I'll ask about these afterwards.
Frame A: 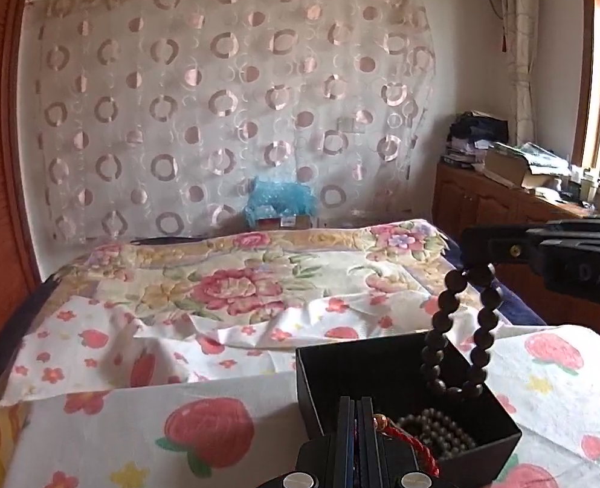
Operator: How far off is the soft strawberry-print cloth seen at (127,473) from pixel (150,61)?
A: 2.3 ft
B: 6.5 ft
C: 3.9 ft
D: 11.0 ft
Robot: B
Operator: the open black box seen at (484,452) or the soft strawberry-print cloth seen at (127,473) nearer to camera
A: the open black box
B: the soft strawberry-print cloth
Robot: A
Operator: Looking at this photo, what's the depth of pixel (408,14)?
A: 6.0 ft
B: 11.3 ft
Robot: A
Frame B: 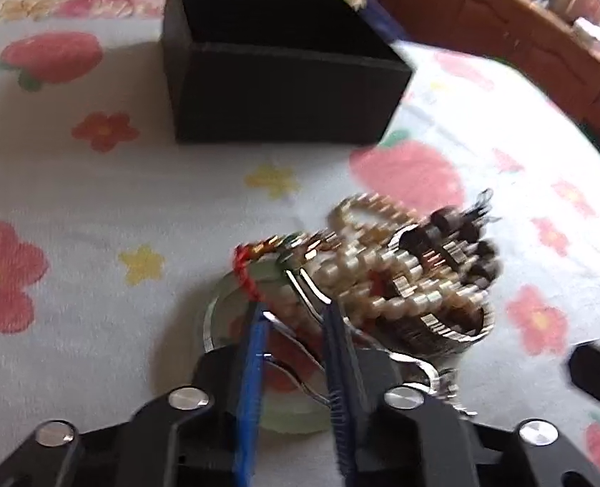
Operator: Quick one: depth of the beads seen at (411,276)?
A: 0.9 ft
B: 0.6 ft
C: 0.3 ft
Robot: B
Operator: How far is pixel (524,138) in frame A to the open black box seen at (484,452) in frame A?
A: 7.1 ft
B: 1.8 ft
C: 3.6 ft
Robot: A
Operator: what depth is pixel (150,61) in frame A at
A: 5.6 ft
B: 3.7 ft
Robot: A
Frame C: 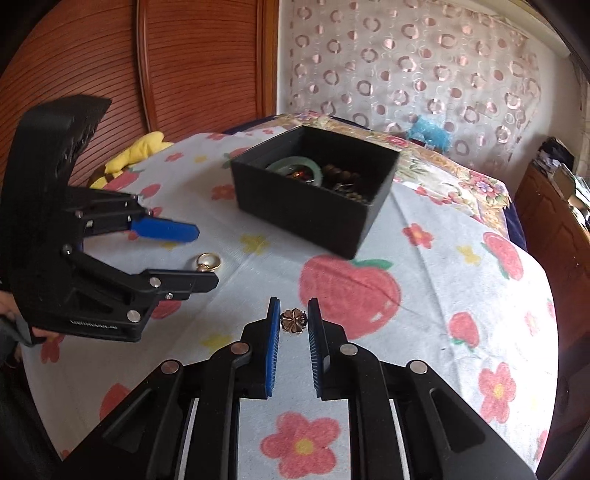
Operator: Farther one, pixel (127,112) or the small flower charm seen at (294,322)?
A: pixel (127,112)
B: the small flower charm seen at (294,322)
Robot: A
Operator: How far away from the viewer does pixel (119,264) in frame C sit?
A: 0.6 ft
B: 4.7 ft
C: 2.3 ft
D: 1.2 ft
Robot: A
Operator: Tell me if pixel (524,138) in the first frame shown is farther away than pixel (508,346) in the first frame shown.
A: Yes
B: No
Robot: A
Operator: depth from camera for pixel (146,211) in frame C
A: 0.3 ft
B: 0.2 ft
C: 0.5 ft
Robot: C
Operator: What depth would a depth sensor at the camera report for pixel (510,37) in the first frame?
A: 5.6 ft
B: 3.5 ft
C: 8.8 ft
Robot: A
